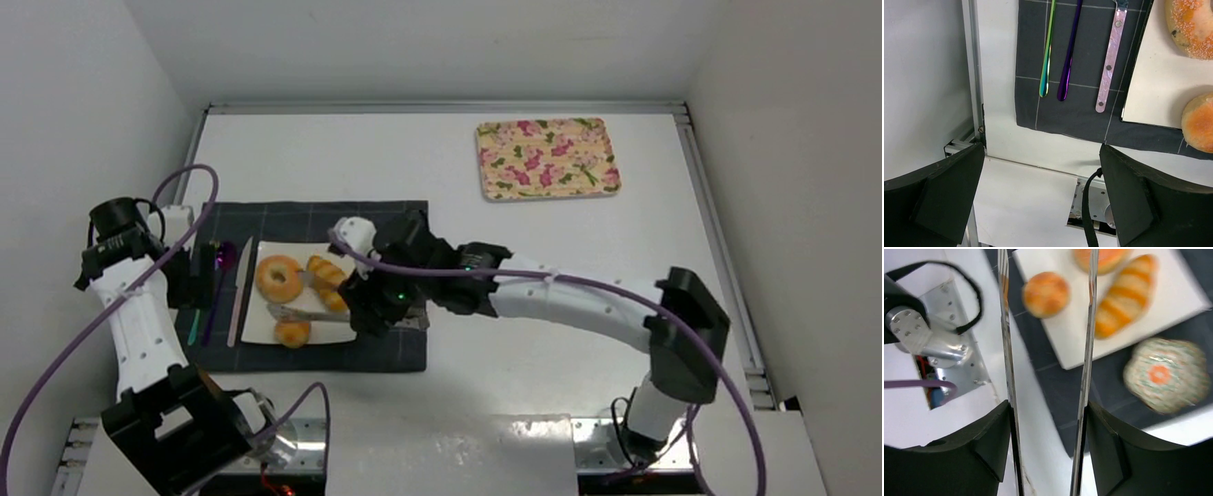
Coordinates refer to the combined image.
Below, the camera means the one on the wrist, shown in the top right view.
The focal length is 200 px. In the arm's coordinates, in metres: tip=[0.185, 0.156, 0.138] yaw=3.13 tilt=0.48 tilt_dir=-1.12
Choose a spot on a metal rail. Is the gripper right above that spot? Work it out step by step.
Metal rail: at (974, 72)
Where the gripper would land: (1067, 94)
Offset right in the picture ≈ -0.156 m
Offset up in the picture ≈ 0.017 m
Picture right, in the arm's axes = (cos(yaw), sin(yaw)) = (cos(3.13), sin(3.13)) = (-1.000, 0.012)
Picture up, in the arm's axes = (-sin(yaw), cos(yaw)) = (-0.012, -1.000)
Move = offset right · picture right + offset up · picture up = -0.156 · (-1.000, 0.012) + 0.017 · (-0.012, -1.000) = (0.156, -0.019) m
Goal = tip + move = (0.185, 0.156) + (0.156, -0.019) = (0.341, 0.137) m
Length of the move = √(0.156² + (-0.019)²) = 0.157 m
Lined up (within 0.02 m)? 0.157 ≥ 0.02, so no
